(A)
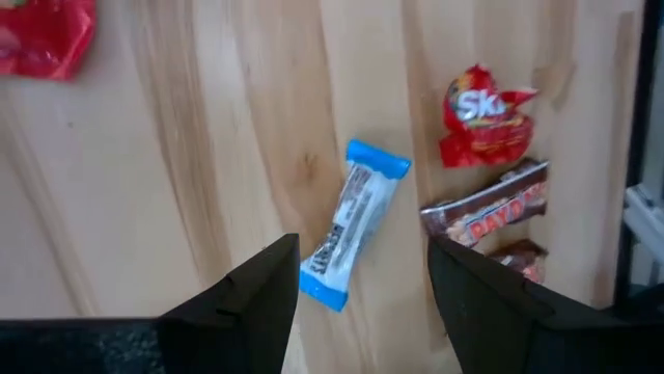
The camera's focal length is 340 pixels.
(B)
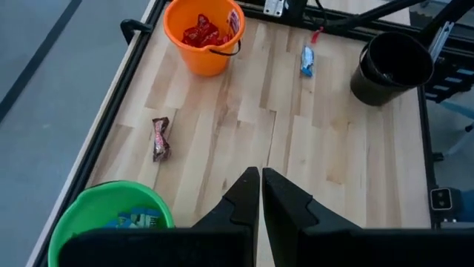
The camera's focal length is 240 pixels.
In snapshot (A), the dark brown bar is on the right.
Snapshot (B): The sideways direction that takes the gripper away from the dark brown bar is right.
